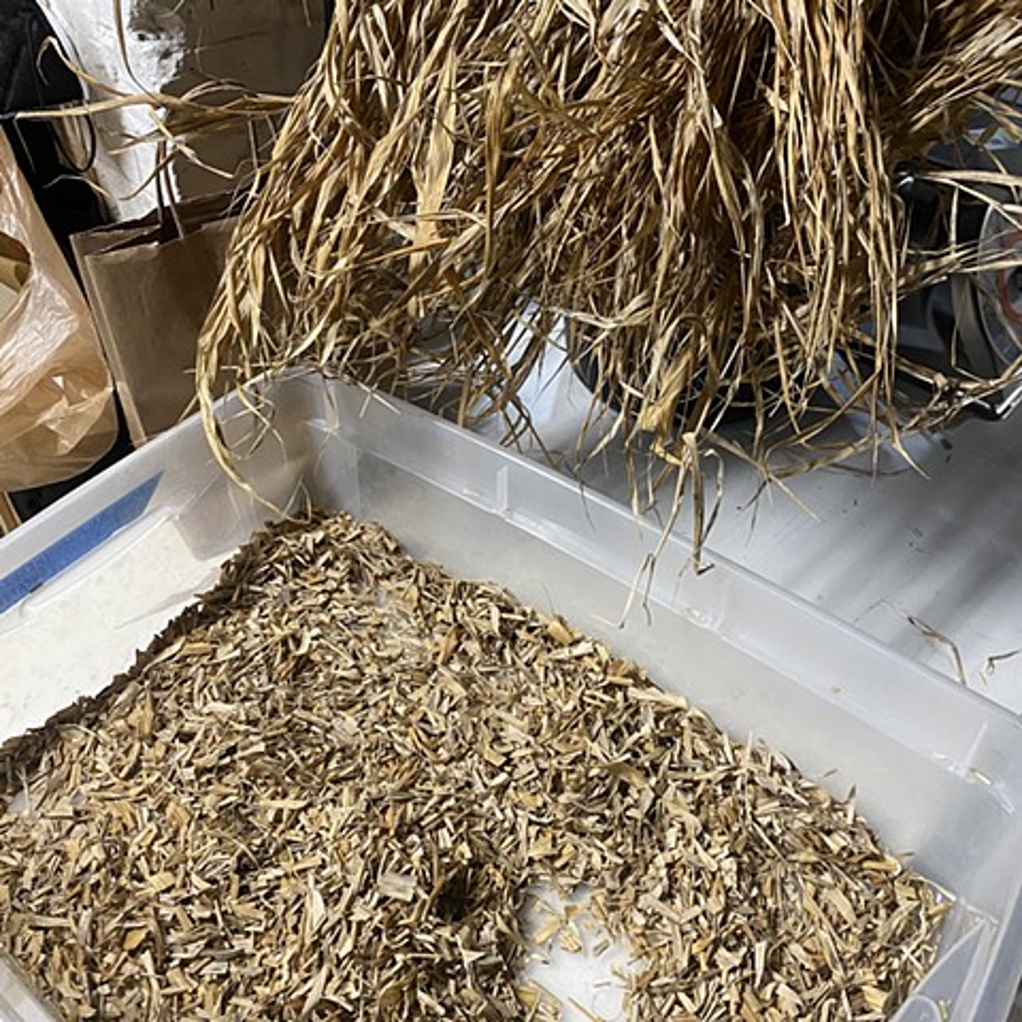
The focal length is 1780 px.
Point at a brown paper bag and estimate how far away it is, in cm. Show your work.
Pixel: (156, 305)
Edge pixels: (139, 443), (165, 213)
Span in the image = √((165 − 139)² + (443 − 213)²) = 231 px
Real span ≈ 22.0 cm
Depth = focal length × real span ÷ span in the image = 1780 × 22.0 ÷ 231 = 169.5 cm
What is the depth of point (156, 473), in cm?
169.4
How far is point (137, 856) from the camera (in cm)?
158.6
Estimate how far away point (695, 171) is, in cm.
137.0
